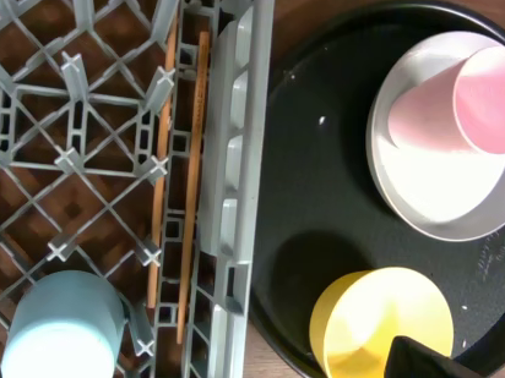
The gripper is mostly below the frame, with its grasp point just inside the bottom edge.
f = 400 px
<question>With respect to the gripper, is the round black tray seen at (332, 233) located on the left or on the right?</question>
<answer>Right, no doubt.</answer>
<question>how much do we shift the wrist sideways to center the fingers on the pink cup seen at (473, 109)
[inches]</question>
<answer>Should be 7.9 in to the right.</answer>
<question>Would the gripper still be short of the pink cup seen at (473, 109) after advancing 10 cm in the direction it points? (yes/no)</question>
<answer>Yes.</answer>
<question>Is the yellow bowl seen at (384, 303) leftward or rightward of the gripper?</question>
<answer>Going by the photo, right.</answer>
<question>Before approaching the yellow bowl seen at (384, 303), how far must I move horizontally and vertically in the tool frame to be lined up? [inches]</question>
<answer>Go 6.7 in to the right and 6.0 in down.</answer>
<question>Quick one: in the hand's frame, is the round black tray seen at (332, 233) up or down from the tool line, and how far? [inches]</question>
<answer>It's 3.7 in down in the gripper's frame.</answer>
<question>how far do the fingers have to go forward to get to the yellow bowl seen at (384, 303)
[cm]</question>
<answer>Approximately 21.6 cm.</answer>
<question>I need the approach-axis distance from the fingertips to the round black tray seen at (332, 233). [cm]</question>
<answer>Close to 24.4 cm.</answer>
